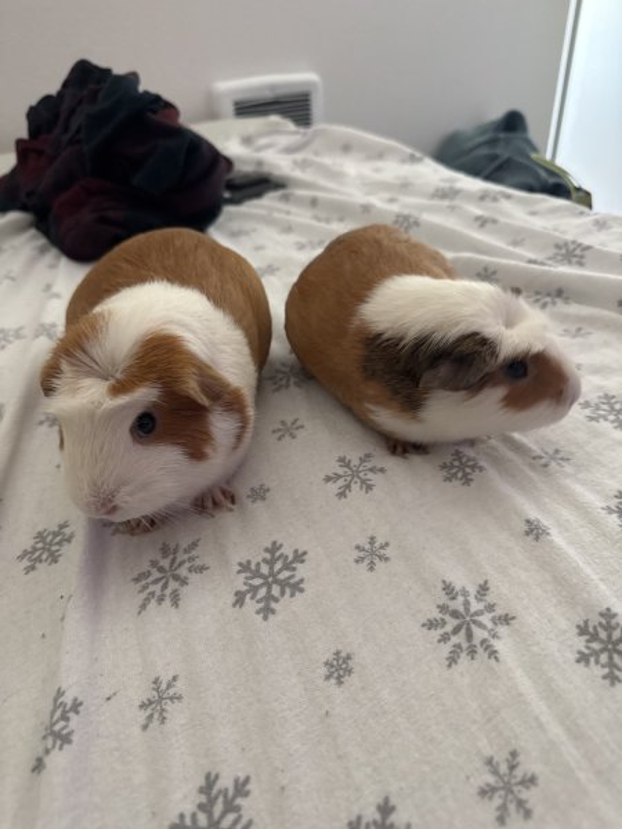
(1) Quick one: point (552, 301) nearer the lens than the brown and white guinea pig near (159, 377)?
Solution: nope
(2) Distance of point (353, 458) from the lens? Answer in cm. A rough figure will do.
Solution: approximately 44 cm
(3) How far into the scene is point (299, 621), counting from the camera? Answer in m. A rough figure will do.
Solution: approximately 0.36 m
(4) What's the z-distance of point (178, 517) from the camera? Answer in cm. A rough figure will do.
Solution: approximately 42 cm
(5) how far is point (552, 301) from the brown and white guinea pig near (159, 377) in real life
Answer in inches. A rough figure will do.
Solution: approximately 12 in
